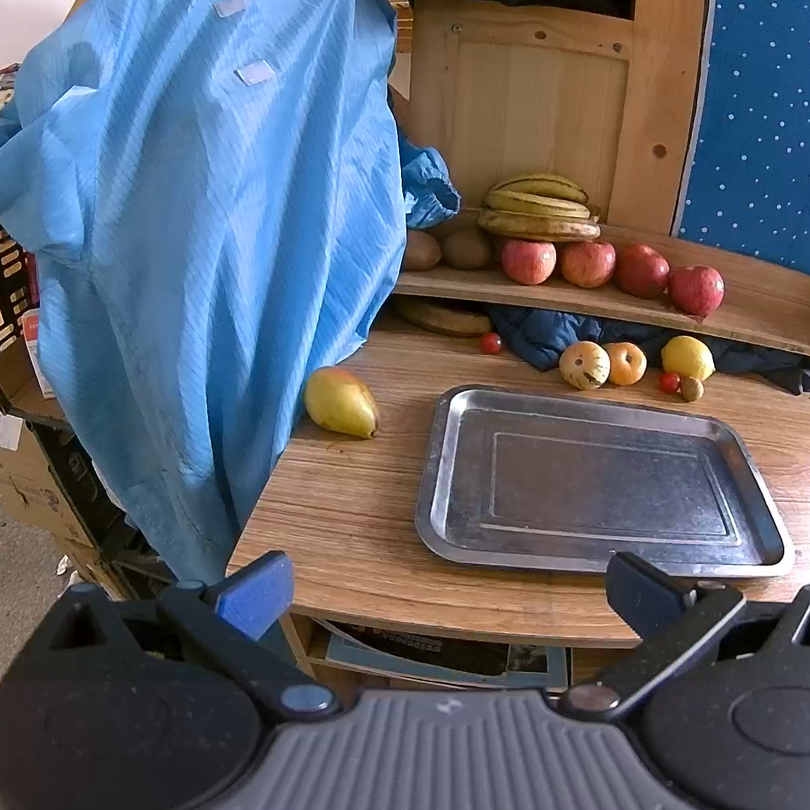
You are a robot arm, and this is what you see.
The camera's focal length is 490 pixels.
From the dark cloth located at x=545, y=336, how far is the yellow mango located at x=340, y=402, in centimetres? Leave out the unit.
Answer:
25.3
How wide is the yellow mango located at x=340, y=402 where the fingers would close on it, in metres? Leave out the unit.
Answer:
0.066
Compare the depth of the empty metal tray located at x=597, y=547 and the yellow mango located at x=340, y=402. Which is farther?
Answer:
yellow mango
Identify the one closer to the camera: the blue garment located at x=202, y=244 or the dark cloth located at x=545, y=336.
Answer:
blue garment
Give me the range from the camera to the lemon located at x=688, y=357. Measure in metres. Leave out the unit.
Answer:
0.501
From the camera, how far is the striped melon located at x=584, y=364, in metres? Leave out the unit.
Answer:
0.478
